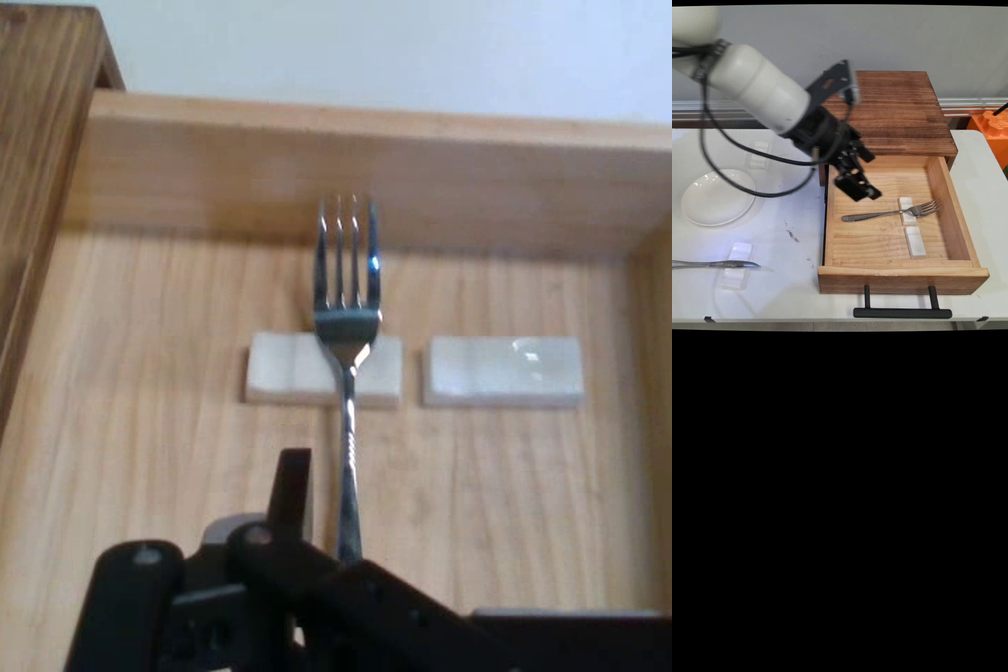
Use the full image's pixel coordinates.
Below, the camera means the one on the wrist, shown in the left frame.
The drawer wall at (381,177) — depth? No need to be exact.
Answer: Roughly 40cm.
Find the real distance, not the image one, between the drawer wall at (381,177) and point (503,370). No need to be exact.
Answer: Looks like 11cm.
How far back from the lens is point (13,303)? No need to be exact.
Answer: Estimated at 31cm.
